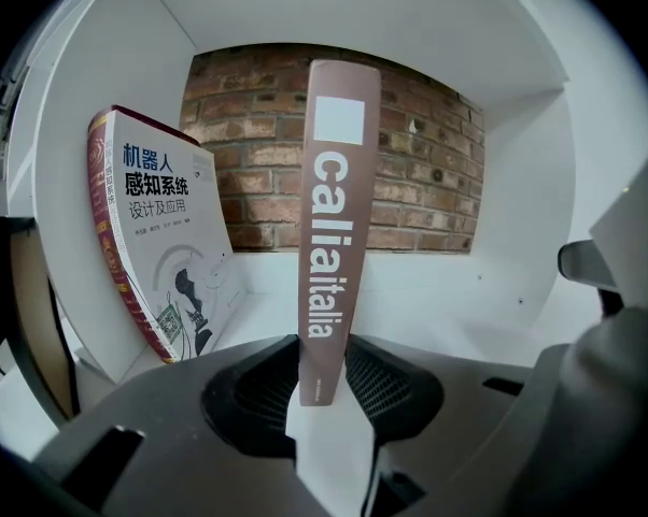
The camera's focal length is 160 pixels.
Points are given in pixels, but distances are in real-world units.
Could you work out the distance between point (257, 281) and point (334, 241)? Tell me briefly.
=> Straight-line distance, point (257, 281) to point (334, 241): 10.6 in.
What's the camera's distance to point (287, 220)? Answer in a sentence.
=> Looking through the camera, point (287, 220) is about 13.6 in away.
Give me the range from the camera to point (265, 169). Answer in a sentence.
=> In camera coordinates, point (265, 169) has a depth of 11.9 in.
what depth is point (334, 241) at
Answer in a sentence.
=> The camera's distance to point (334, 241) comes out to 2.9 in.
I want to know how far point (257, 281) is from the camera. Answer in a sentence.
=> The depth of point (257, 281) is 11.8 in.
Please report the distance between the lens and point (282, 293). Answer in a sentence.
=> Point (282, 293) has a depth from the camera of 12.1 in.
